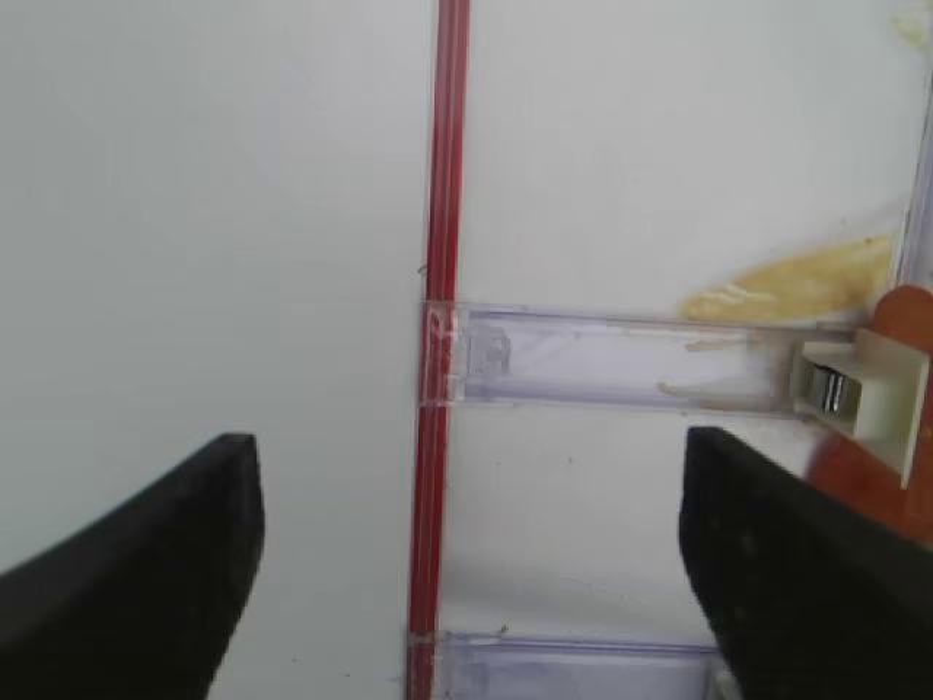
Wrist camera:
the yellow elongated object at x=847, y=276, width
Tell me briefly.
I'd say 22 mm.

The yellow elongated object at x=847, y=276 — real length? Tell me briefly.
It's about 72 mm long.

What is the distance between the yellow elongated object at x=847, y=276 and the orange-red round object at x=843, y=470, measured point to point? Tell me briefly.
69 mm

